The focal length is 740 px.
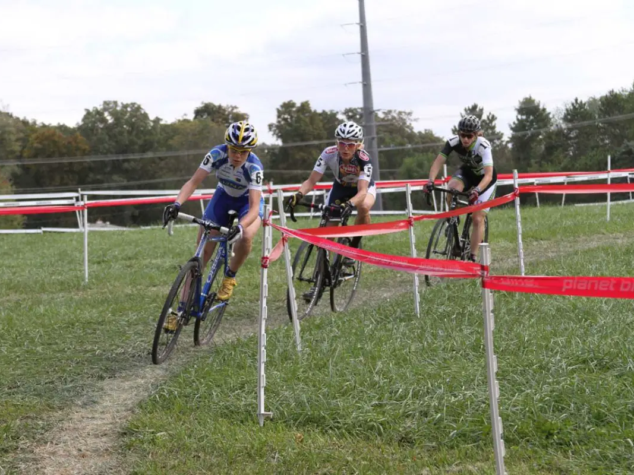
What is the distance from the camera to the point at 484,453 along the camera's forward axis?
4301mm

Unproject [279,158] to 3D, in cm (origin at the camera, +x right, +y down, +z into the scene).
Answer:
(-330, -693, 6504)

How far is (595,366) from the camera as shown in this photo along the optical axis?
5328 millimetres

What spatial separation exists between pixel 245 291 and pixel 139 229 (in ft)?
41.7

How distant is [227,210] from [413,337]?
8.75 ft

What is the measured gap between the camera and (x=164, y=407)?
5.50m

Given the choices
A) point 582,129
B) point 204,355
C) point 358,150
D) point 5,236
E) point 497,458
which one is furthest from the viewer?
point 582,129

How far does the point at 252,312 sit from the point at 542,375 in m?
4.93

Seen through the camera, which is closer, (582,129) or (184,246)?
(184,246)

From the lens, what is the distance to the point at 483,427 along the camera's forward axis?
4.53 m

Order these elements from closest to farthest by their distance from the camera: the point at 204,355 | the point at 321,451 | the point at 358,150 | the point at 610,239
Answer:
the point at 321,451, the point at 204,355, the point at 358,150, the point at 610,239

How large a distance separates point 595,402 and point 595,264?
5.41 metres

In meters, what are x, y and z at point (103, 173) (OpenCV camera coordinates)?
(-17.68, -5.34, 61.08)

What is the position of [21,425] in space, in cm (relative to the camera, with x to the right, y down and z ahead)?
(-210, 134, 523)

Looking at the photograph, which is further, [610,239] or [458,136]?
[610,239]

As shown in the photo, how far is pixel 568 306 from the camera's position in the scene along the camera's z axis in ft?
23.5

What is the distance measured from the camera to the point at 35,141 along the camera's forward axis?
59.6m

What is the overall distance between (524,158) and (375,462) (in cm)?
6455

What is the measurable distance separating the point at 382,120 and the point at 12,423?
7052 cm

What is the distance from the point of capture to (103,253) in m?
15.4

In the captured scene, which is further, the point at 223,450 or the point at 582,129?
the point at 582,129

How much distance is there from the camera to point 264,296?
18.5ft

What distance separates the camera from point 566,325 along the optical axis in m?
6.45
